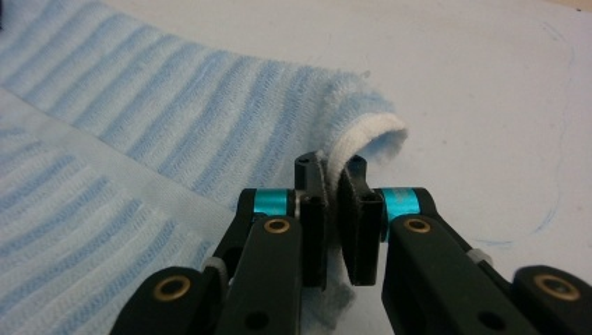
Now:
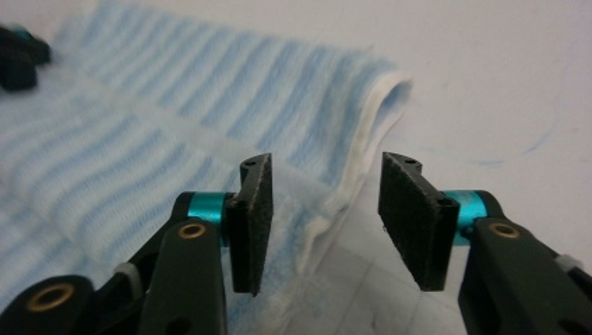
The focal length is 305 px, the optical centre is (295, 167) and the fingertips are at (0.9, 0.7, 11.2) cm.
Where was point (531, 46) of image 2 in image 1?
[526, 106]
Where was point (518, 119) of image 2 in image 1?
[522, 190]
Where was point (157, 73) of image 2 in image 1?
[102, 94]
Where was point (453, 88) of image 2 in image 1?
[451, 146]
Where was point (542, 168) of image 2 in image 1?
[552, 252]
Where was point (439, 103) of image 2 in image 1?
[438, 163]
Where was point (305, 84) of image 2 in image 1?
[288, 119]
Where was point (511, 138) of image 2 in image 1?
[517, 214]
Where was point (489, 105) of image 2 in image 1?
[490, 170]
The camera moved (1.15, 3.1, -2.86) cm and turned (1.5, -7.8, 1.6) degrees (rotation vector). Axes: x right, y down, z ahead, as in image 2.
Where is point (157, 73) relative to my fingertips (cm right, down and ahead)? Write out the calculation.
Match in image 1: (102, 94)
Lens distortion: small
Without the rotation = (102, 94) rotated by (-1.5, 7.8, -1.6) degrees = (155, 112)
Shift in y = 112 - 73 = 39 px
Pixels from centre = 112 - 167 = -55 px
Depth = (focal length · move down - pixels from centre · move ahead) / shift = (305 · 3.1 - (-55) · (-2.86)) / 39 = (945.5 - 157.3) / 39 = 788.2 / 39 = 20.2 cm
Right of the camera ≈ -9.3 cm
Down from the camera ≈ -6.3 cm
From the fingertips = (right, down, depth) - fingertips = (-9.3, -6.3, 20.2) - (0.9, 0.7, 11.2) = (-10.2, -7.0, 9.0) cm
Between the fingers? no
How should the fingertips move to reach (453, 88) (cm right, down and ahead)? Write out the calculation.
Match in image 1: (451, 146)
Lens distortion: small
Without the rotation = (451, 146) rotated by (-1.5, 7.8, -1.6) degrees = (507, 147)
Shift in y = 147 - 88 = 59 px
Pixels from centre = 147 - 167 = -20 px
Depth = (focal length · move down - pixels from centre · move ahead) / shift = (305 · 3.1 - (-20) · (-2.86)) / 59 = (945.5 - 57.2) / 59 = 888.3 / 59 = 15.1 cm
Right of the camera = (x - centre x) · depth / focal length = (453 - 295) · 15.1 / 305 = 7.8 cm
Down from the camera = (y - centre y) · depth / focal length = (88 - 167) · 15.1 / 305 = -3.9 cm
From the fingertips = (right, down, depth) - fingertips = (7.8, -3.9, 15.1) - (0.9, 0.7, 11.2) = (6.9, -4.6, 3.9) cm
Between the fingers? no
